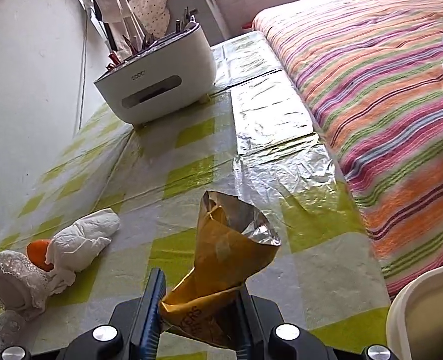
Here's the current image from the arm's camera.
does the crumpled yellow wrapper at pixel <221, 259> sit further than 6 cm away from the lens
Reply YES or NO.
YES

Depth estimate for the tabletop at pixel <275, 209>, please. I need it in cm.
22.9 cm

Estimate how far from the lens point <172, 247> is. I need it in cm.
24.1 cm

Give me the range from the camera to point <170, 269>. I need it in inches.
8.7 in

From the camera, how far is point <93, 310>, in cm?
21.4 cm

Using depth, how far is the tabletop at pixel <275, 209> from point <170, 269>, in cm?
9.1 cm

